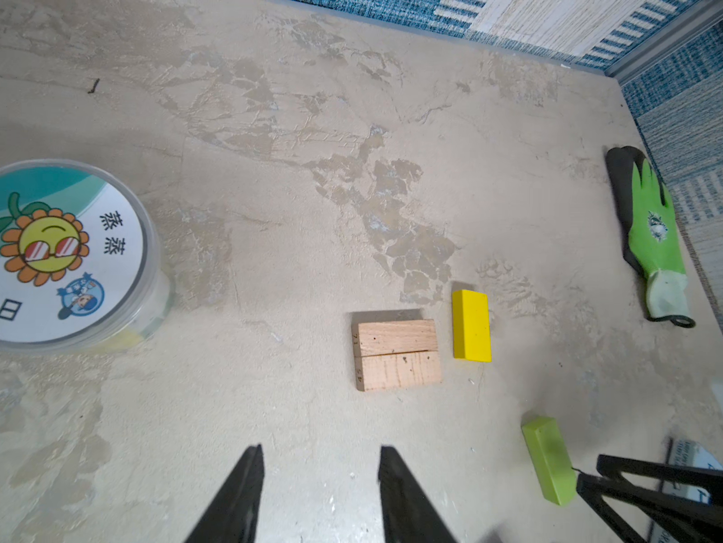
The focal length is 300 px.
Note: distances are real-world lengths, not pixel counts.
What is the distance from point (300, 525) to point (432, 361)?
15.2cm

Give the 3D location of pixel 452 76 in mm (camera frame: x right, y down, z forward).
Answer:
(114, -237, 406)

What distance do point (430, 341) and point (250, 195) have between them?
0.20m

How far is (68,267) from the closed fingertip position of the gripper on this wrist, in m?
0.13

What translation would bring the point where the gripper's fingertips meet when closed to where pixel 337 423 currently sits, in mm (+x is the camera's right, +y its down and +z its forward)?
(-7, 63, 146)

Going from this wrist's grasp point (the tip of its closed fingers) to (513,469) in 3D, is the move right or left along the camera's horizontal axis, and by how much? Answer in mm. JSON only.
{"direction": "right", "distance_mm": 148}

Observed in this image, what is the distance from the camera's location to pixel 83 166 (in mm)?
129

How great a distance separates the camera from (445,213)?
1.125ft

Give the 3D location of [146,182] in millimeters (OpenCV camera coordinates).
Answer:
(-169, -65, 215)

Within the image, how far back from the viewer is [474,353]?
29.5 cm

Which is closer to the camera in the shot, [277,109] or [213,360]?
[213,360]

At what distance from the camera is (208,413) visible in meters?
0.20

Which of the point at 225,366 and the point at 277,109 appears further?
the point at 277,109

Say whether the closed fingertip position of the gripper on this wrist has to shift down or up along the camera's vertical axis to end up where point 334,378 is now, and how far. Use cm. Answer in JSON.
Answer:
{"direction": "down", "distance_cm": 3.2}

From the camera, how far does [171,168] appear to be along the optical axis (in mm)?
226

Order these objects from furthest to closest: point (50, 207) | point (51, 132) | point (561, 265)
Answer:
point (561, 265) → point (51, 132) → point (50, 207)

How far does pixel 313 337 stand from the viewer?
247mm

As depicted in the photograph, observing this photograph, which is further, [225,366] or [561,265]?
[561,265]

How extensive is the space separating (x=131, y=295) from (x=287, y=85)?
250 millimetres

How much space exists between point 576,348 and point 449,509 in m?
0.23

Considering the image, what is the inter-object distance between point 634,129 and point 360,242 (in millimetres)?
575

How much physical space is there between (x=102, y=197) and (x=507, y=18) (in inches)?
22.35

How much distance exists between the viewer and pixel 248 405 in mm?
214

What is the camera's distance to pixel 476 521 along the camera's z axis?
0.27 meters

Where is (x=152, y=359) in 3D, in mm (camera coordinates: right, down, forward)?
(-144, 57, 193)

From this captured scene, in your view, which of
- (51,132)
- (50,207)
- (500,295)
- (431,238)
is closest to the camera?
(50,207)

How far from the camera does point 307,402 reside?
0.766ft
